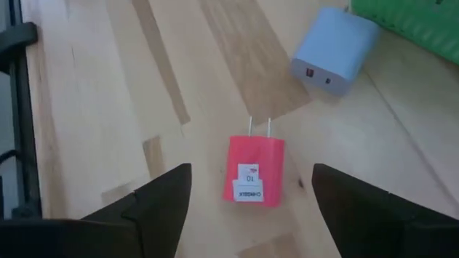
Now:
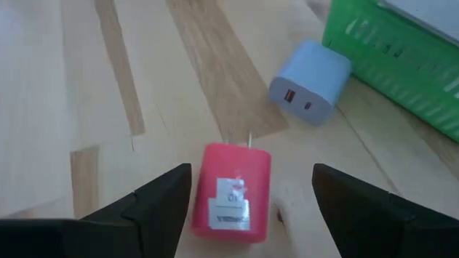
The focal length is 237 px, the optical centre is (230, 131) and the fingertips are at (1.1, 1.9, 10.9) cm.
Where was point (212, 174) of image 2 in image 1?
[234, 161]
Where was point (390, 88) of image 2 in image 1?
[430, 41]
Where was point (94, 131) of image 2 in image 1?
[154, 124]
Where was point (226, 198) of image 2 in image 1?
[245, 179]
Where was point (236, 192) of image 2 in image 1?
[253, 174]
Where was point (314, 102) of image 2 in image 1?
[333, 79]
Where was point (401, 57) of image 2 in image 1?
[444, 4]
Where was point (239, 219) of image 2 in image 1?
[256, 194]
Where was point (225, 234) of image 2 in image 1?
[246, 204]
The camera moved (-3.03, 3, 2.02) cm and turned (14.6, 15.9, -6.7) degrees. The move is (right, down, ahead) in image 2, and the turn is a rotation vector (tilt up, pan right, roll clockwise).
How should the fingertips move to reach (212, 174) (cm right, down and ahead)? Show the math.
Match in image 1: (234, 161)
Lens distortion: small
With the camera's turn undone = (234, 161) rotated by (-14.6, -15.9, 6.7) degrees = (157, 225)
Shift in x = 157 - 212 = -55 px
Pixels from centre = 157 - 230 = -73 px
Depth = (focal length * move right - pixels from centre * move ahead) / shift = (237 * (-3.03) - (-73) * 2.02) / (-55) = (-718.11 - (-147.46)) / (-55) = -570.65 / (-55) = 10.4 cm
Right of the camera = (x - centre x) * depth / focal length = (212 - 230) * 10.4 / 237 = -0.8 cm
Down from the camera = (y - centre y) * depth / focal length = (174 - 131) * 10.4 / 237 = 1.9 cm
Offset = (right, down, depth) - fingertips = (-0.8, 1.9, 10.4) - (1.1, 1.9, 10.9) = (-1.9, 0.0, -0.5) cm
Between the fingers? yes
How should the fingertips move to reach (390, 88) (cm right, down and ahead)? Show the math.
Match in image 1: (430, 41)
Lens distortion: small
With the camera's turn undone = (430, 41) rotated by (-14.6, -15.9, 6.7) degrees = (335, 130)
Shift in x = 335 - 390 = -55 px
Pixels from centre = 335 - 230 = 105 px
Depth = (focal length * move right - pixels from centre * move ahead) / shift = (237 * (-3.03) - 105 * 2.02) / (-55) = (-718.11 - 212.1) / (-55) = -930.21 / (-55) = 16.9 cm
Right of the camera = (x - centre x) * depth / focal length = (390 - 230) * 16.9 / 237 = 11.4 cm
Down from the camera = (y - centre y) * depth / focal length = (88 - 131) * 16.9 / 237 = -3.1 cm
Offset = (right, down, depth) - fingertips = (11.4, -3.1, 16.9) - (1.1, 1.9, 10.9) = (10.3, -5.0, 6.0) cm
Between the fingers? no
